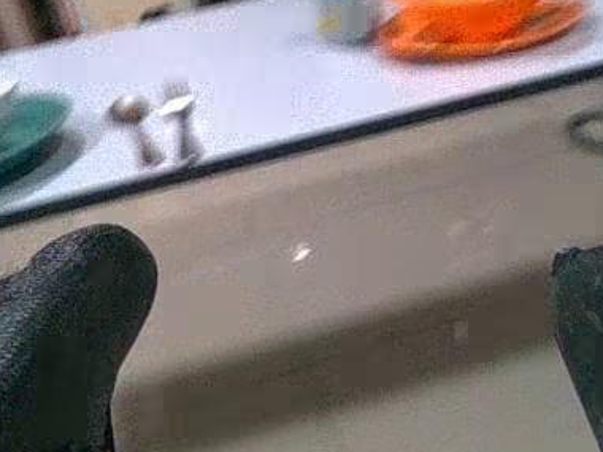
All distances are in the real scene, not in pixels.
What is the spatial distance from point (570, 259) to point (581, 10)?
0.64 m

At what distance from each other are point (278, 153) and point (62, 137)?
0.765ft

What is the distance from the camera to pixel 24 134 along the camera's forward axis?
1.931 ft

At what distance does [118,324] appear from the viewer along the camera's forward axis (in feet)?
0.28

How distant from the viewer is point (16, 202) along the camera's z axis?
506 mm

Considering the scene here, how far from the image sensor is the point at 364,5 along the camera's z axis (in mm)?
705

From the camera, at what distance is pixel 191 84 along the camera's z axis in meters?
0.70

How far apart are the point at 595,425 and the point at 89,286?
69 millimetres

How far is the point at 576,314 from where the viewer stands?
93 mm

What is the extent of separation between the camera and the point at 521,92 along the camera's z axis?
1.827 feet

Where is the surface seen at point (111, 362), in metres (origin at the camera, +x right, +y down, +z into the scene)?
(-0.025, 0.018, 0.084)

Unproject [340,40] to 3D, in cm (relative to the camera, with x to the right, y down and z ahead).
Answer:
(4.4, -21.2, 73.6)

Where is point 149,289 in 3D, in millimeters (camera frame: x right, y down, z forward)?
(-24, 10, 105)

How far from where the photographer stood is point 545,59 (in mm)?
585

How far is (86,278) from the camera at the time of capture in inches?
3.09
